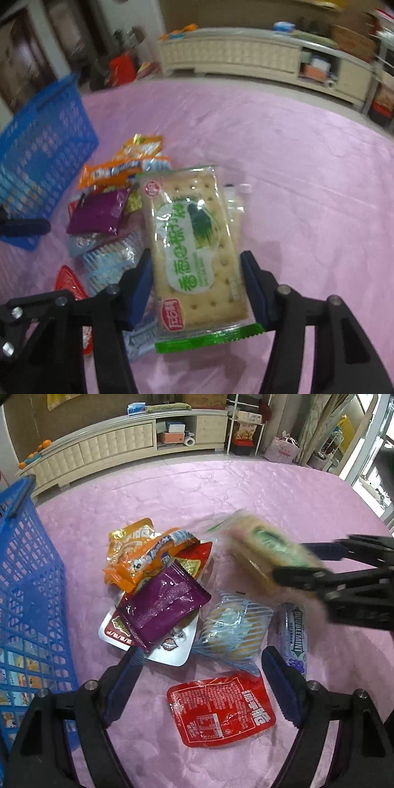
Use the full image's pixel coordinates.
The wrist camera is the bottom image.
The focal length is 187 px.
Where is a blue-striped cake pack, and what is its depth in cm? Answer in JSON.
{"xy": [232, 630], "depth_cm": 15.5}
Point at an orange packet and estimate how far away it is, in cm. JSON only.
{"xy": [144, 561], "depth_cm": 16.1}
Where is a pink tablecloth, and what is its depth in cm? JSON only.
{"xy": [259, 494], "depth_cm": 28.9}
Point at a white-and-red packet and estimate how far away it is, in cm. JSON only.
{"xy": [180, 650], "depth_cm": 15.1}
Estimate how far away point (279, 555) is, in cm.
13.8
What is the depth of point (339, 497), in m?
0.335
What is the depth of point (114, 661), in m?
0.156
